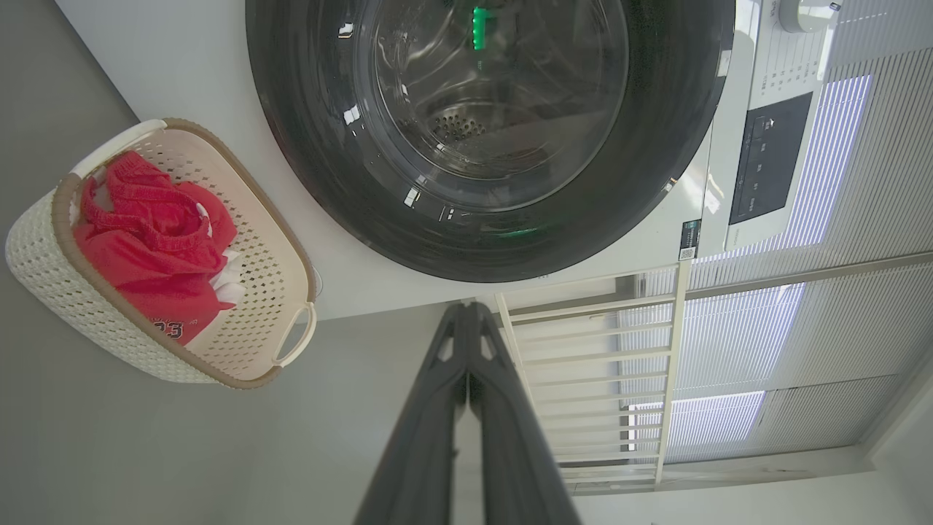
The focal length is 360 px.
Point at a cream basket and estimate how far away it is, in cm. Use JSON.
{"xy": [231, 358], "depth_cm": 47.6}
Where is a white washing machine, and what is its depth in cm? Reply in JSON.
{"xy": [487, 150], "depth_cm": 47.3}
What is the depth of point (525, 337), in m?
2.05
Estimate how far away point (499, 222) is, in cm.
46.8
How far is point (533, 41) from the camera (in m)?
0.40
